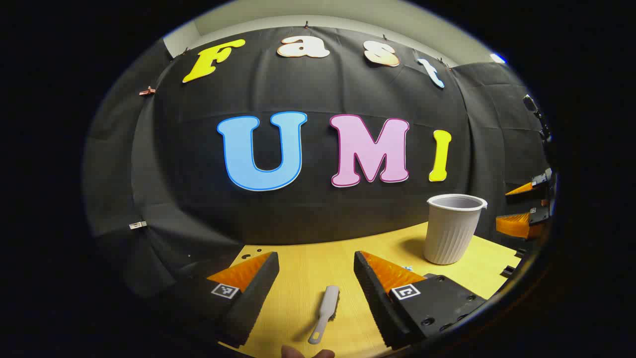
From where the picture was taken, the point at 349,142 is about 65 centimeters away.
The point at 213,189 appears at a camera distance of 59 centimeters.
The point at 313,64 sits 59 centimeters from the camera.
